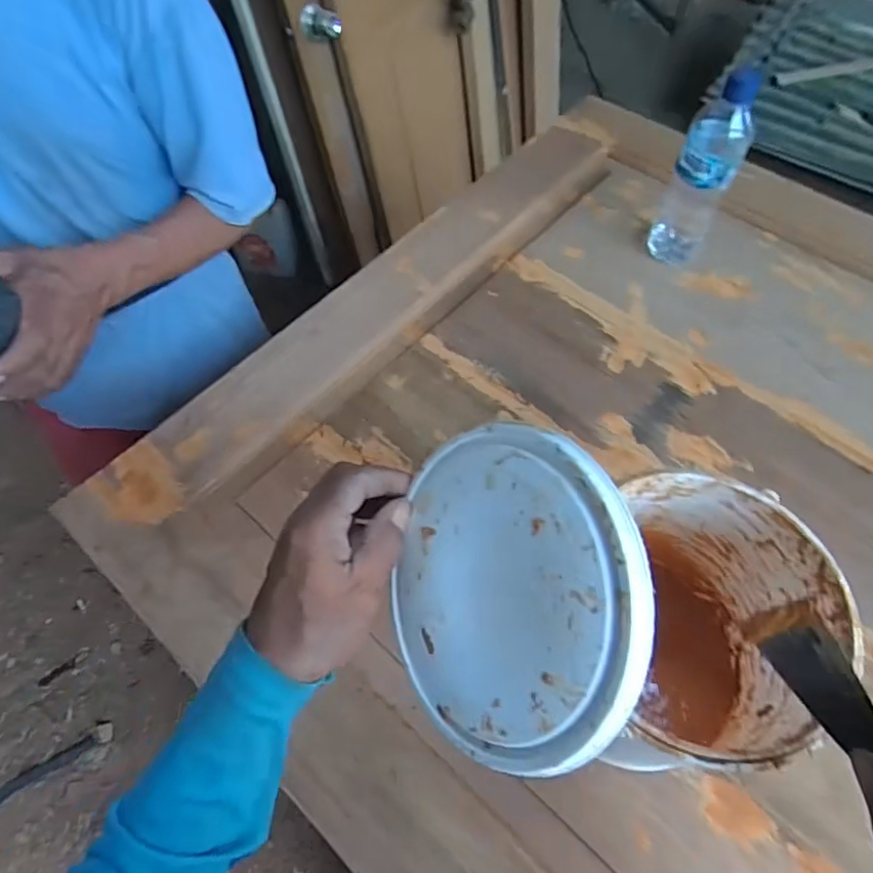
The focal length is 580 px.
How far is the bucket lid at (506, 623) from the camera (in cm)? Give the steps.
Edge pixels: (519, 423), (519, 776)
Physical size: about 18.4 cm
Size in pixels = 776 - 423 = 353 px
Depth = focal length * physical size / size in pixels = 580 * 18.4 / 353 = 30.2 cm
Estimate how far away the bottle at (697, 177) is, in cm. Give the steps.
Edge pixels: (757, 65), (658, 262)
Physical size: about 26.3 cm
Size in pixels = sqrt((757 - 658)^2 + (262 - 65)^2) = 220 px
Depth = focal length * physical size / size in pixels = 580 * 26.3 / 220 = 69.3 cm
